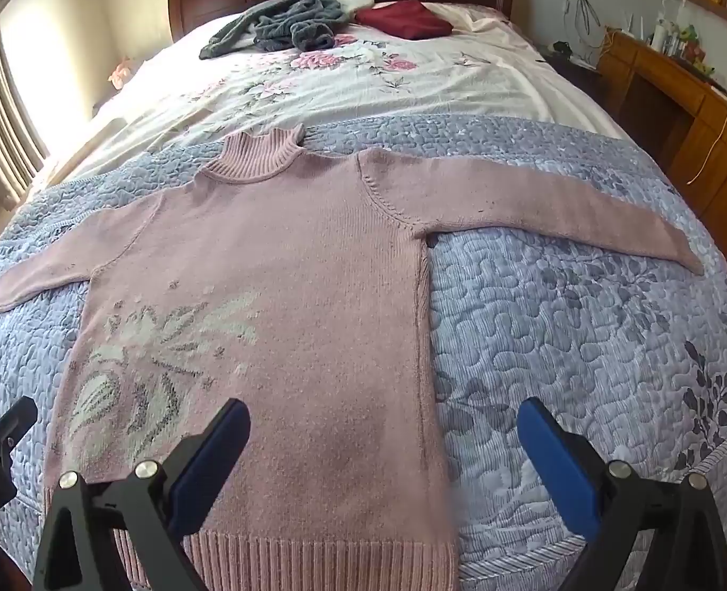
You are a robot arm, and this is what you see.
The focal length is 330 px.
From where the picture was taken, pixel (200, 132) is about 55.5 centimetres away.
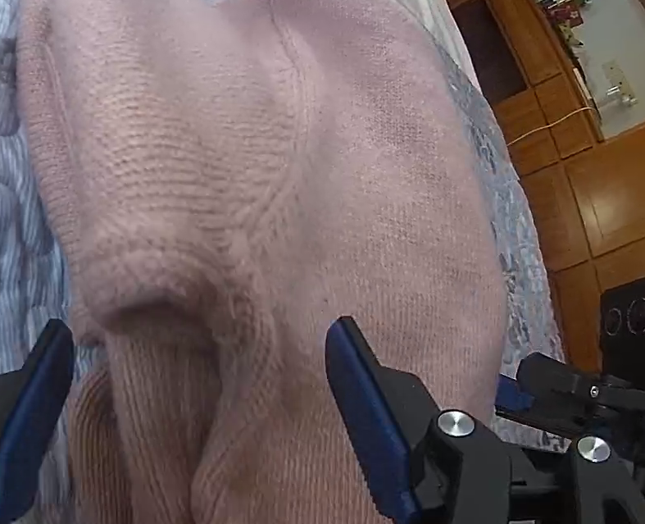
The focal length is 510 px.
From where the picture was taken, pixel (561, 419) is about 29.5 centimetres away.
